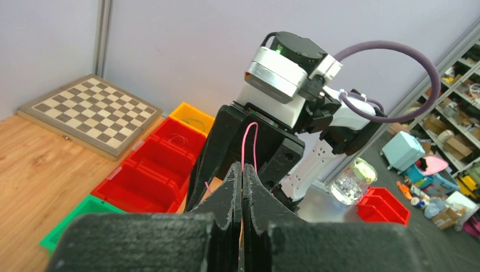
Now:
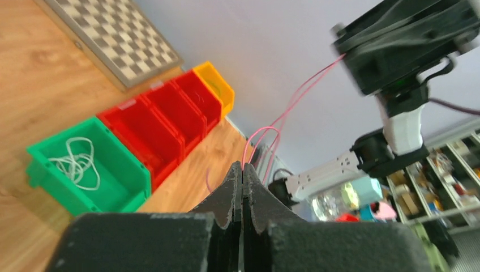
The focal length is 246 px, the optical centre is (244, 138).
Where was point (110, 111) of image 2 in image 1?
[101, 185]
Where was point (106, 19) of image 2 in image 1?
[84, 106]
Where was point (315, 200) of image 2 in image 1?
[333, 186]
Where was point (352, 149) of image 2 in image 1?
[321, 138]
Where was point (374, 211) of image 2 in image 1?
[422, 168]
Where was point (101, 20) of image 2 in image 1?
[79, 109]
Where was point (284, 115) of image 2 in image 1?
hidden
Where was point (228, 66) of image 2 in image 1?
[202, 98]
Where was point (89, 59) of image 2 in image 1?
[79, 145]
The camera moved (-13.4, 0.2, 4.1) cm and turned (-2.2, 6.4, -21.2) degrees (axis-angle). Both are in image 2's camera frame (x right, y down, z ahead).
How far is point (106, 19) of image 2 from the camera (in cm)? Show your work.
In image 1: (84, 106)
Lens distortion: small
Corrected for the turn = (84, 106) rotated by (2.2, -6.4, 21.2) degrees = (67, 27)
Disparity in x = 67 − 106 = -39 px
Pixels from centre = 67 − 244 = -177 px
Depth = (focal length × move right − pixels from centre × move ahead) ÷ disparity = (246 × (-13.4) − (-177) × 4.1) ÷ (-39) = (-3296.4 − (-725.7)) ÷ (-39) = -2570.7 ÷ (-39) = 65.9 cm
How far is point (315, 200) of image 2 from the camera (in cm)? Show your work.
In image 1: (333, 186)
Lens distortion: small
Corrected for the turn = (333, 186) rotated by (2.2, -6.4, 21.2) degrees = (282, 198)
Disparity in x = 282 − 315 = -33 px
Pixels from centre = 282 − 244 = 38 px
Depth = (focal length × move right − pixels from centre × move ahead) ÷ disparity = (246 × (-13.4) − 38 × 4.1) ÷ (-33) = (-3296.4 − 155.8) ÷ (-33) = -3452.2 ÷ (-33) = 104.6 cm
